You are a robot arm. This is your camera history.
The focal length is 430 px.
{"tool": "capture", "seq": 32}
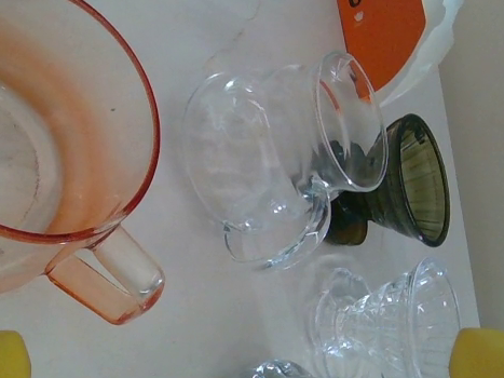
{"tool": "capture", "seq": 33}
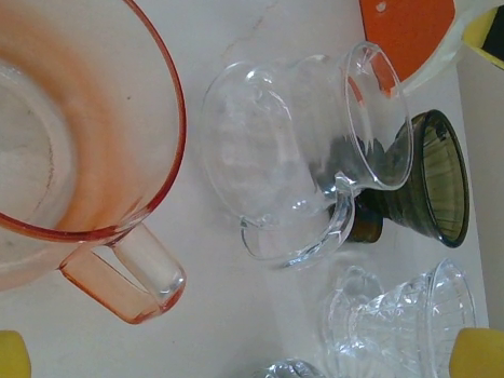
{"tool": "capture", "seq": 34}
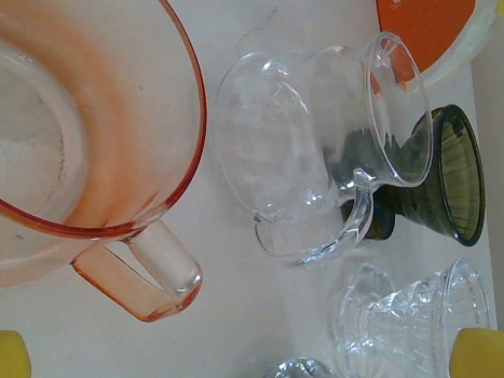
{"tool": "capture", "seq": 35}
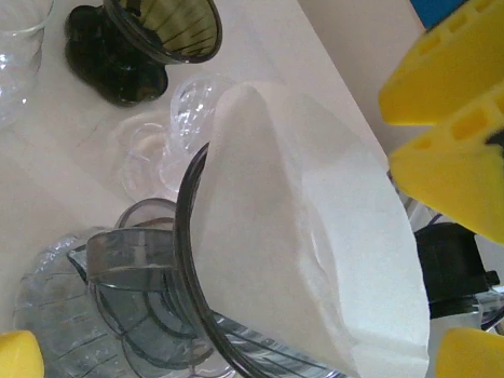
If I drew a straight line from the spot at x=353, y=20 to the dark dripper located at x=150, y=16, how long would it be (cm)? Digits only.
43.1
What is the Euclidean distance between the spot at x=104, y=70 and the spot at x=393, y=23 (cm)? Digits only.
49.6
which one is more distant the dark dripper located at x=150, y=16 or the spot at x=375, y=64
spot at x=375, y=64
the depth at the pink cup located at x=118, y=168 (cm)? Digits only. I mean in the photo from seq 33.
17.3
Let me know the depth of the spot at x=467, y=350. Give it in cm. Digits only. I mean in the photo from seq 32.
9.0
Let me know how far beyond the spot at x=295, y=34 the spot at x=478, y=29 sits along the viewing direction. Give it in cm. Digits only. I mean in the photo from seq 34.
6.6
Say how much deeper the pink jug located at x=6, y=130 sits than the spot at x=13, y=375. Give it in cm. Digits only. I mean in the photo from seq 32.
9.5
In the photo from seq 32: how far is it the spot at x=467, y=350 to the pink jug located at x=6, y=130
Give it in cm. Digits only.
18.9
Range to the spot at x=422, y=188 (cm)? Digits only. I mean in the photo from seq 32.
38.1
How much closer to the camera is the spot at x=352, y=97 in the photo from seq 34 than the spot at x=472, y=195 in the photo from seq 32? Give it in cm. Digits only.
53.4
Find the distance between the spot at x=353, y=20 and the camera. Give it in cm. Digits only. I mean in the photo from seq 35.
68.9
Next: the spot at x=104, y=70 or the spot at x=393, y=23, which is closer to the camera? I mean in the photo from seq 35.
spot at x=104, y=70
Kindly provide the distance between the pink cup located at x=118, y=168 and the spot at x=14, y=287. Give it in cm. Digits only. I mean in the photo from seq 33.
6.3
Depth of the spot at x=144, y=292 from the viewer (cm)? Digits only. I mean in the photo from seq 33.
15.3
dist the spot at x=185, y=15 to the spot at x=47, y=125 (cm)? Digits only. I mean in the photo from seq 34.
10.8
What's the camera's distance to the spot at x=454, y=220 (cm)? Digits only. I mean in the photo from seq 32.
65.4
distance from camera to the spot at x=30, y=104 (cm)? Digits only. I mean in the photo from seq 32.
18.9
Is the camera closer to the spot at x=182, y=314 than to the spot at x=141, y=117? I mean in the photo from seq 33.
No.
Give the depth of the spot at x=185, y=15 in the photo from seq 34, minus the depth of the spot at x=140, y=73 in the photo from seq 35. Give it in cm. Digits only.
-12.0
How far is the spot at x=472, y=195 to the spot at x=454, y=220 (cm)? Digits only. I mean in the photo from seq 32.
10.7
